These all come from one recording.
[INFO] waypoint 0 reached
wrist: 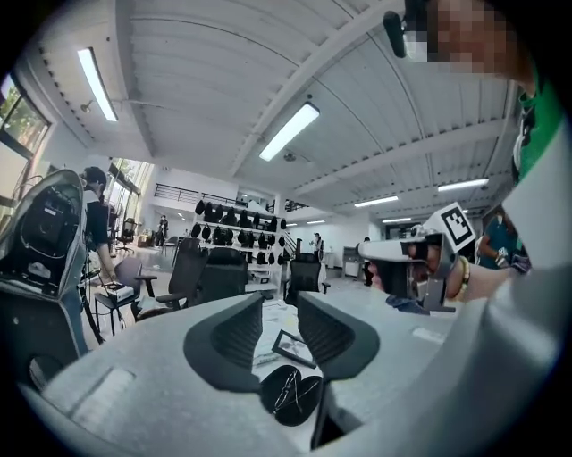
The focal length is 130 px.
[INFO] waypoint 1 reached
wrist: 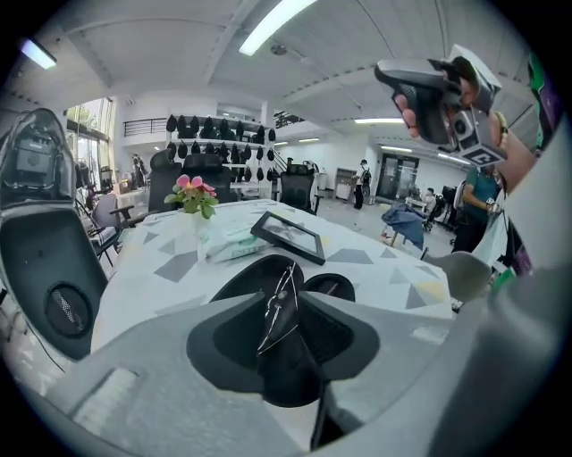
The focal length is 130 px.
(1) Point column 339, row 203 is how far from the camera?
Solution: Approx. 4.8 meters
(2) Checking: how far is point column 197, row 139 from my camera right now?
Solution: Approx. 1.7 meters
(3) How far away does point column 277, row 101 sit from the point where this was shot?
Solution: Approx. 2.7 meters
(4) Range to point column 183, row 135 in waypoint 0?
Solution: Approx. 1.9 meters
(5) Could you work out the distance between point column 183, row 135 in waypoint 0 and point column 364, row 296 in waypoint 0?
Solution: Approx. 5.1 meters
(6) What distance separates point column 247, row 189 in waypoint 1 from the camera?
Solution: Approx. 3.2 meters
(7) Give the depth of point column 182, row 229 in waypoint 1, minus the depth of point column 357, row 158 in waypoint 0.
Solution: -2.0 meters
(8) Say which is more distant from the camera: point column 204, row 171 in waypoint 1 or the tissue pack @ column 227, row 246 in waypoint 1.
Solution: Point column 204, row 171 in waypoint 1
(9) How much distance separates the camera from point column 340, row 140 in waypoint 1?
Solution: Approx. 4.6 meters
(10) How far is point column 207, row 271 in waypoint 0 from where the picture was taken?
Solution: Approx. 1.2 meters
